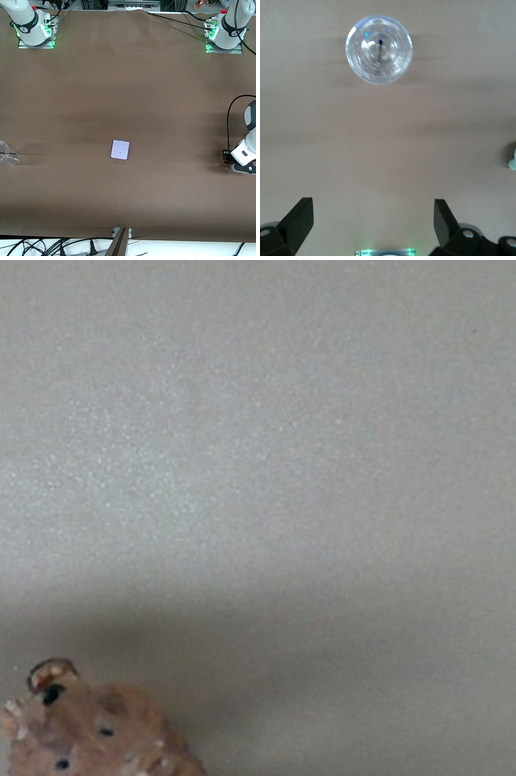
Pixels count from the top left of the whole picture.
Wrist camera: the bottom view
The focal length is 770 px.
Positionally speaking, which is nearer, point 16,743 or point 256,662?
point 16,743

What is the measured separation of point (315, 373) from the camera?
19.8 centimetres

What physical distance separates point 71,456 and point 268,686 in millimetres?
75

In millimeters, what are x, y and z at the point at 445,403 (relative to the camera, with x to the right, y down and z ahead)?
(46, -29, 203)

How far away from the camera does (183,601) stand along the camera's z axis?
0.190 metres

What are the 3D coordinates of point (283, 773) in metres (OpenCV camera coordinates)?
(0.006, 0.064, 0.192)

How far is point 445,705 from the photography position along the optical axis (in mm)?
200

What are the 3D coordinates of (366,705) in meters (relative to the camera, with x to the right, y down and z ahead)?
(0.027, 0.047, 0.196)

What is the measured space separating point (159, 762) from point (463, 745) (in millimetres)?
97

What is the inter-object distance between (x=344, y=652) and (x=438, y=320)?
87mm

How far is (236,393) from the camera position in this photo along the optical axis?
0.194 meters

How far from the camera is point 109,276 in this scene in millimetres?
190

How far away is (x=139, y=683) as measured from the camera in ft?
0.615

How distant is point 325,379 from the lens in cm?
19.8

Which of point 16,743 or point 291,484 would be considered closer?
point 16,743

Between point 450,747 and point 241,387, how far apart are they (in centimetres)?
10.5

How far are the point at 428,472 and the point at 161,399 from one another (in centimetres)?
7.0

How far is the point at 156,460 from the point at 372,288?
7.0cm

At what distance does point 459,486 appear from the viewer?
0.203 meters

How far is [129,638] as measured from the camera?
18.7 centimetres
